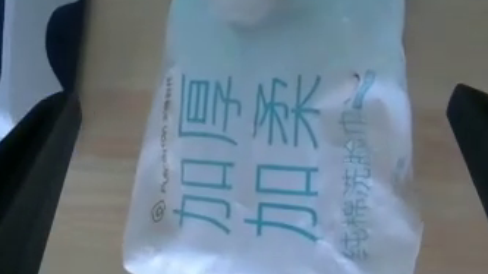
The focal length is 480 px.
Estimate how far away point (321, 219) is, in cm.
15.6
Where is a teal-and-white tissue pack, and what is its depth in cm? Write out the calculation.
Position in the image: (274, 219)
Edge pixels: (163, 67), (409, 106)
Size in pixels = √((409 − 163)² + (106 − 67)²) = 249 px
Real size ≈ 9.0 cm
Depth = focal length × real size ÷ size in pixels = 480 × 9.0 ÷ 249 = 17.3 cm
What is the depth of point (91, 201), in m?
0.25
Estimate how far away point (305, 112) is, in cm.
16.3
